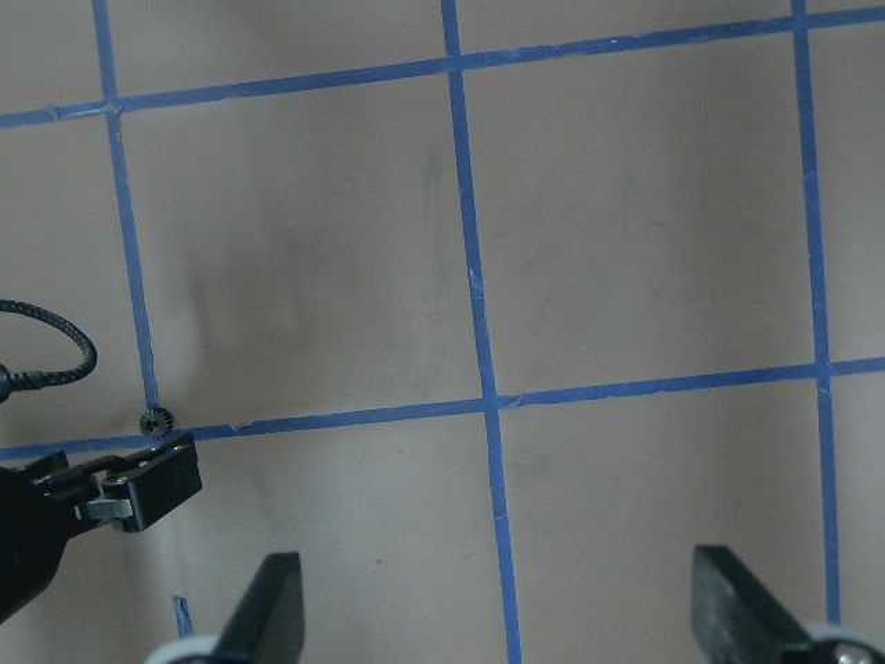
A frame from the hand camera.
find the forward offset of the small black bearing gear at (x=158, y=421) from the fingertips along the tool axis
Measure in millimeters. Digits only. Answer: 307
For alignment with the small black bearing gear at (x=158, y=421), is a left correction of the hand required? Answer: Yes.
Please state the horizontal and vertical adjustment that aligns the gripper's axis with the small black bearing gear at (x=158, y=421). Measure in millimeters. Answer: 223 to the left, then 42 down
